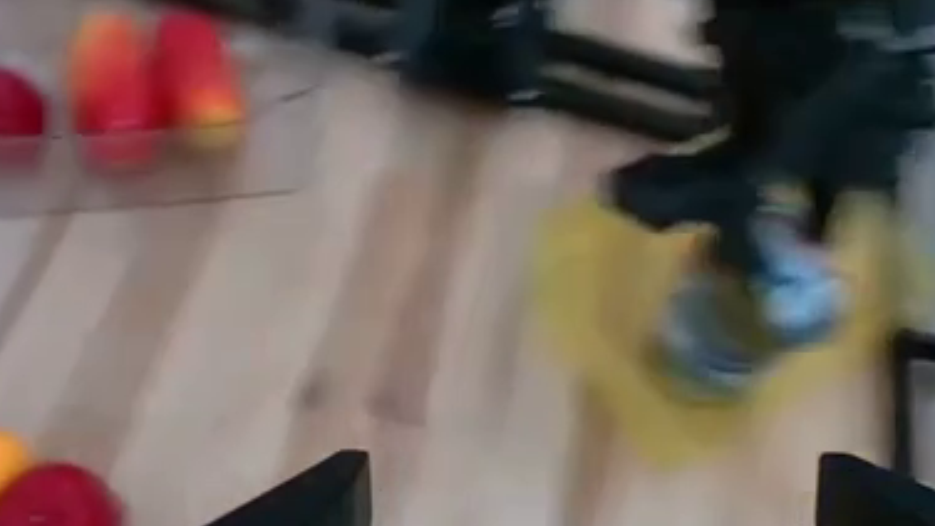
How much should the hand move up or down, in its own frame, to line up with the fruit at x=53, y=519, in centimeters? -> down: 16.6
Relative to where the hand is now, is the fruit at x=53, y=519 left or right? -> left
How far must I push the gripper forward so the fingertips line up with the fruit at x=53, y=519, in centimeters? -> 24.9
